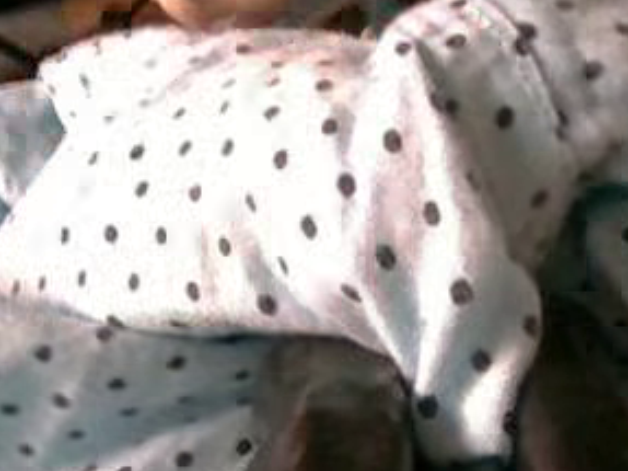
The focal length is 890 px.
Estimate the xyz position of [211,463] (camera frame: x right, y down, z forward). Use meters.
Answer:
(-0.011, 0.025, 0.100)

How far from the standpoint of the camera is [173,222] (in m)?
0.097

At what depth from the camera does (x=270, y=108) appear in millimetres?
93

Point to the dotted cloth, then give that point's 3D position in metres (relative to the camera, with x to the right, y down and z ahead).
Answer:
(333, 202), at (0.002, -0.003, 0.079)

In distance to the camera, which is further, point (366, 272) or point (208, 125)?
point (208, 125)

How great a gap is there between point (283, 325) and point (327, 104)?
2.2cm

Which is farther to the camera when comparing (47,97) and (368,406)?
(47,97)

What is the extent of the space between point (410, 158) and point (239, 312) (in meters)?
0.025

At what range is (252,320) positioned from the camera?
0.293ft

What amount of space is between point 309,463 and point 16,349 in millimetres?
53

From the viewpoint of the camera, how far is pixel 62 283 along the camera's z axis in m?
0.108

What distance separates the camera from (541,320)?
2.99 inches

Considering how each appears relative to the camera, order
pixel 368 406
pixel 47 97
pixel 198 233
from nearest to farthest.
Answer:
1. pixel 368 406
2. pixel 198 233
3. pixel 47 97

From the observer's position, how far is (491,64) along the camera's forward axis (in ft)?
0.262

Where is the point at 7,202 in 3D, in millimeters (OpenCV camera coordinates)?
(-44, -5, 134)

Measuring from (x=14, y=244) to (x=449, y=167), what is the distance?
2.69 inches

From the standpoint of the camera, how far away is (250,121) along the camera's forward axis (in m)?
0.094

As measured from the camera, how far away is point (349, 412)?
67 millimetres
